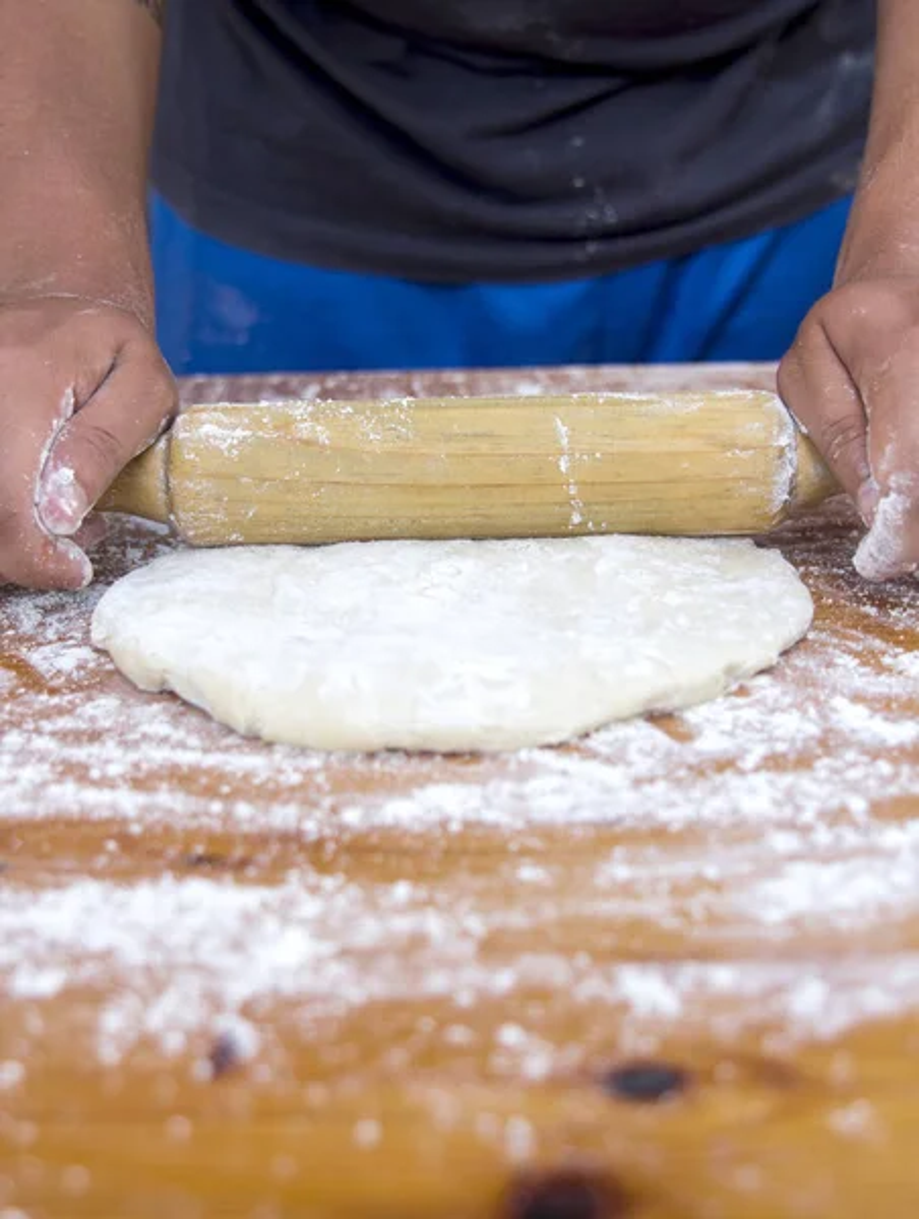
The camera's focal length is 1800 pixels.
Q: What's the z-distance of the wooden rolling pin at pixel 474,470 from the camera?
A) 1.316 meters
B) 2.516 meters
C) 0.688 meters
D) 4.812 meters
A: C)
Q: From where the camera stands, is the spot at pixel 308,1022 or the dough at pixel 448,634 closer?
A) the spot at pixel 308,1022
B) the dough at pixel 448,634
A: A)
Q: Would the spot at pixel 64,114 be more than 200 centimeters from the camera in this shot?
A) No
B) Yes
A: A)
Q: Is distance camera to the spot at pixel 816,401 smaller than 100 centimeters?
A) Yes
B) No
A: A)
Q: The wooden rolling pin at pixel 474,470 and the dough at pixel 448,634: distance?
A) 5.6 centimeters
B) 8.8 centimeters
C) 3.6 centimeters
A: B)
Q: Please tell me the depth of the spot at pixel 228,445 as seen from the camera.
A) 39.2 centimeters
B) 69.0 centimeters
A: B)
